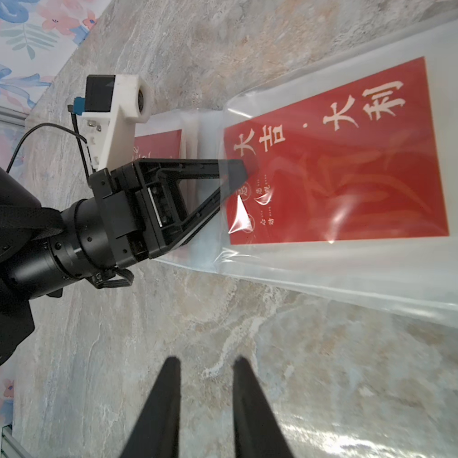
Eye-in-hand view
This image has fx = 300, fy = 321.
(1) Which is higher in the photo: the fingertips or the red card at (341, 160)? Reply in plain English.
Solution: The red card at (341, 160) is higher in the photo.
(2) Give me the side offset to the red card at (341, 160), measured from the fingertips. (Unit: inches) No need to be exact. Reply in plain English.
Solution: Measured sideways from the fingers, the position of the red card at (341, 160) is 3 inches to the right.
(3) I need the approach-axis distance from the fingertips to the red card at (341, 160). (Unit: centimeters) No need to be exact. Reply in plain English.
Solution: The red card at (341, 160) lies ahead of the gripper tips, along the gripper axis, by 13 centimeters.
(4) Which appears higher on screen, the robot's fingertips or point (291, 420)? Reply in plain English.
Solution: The robot's fingertips are higher in the image.
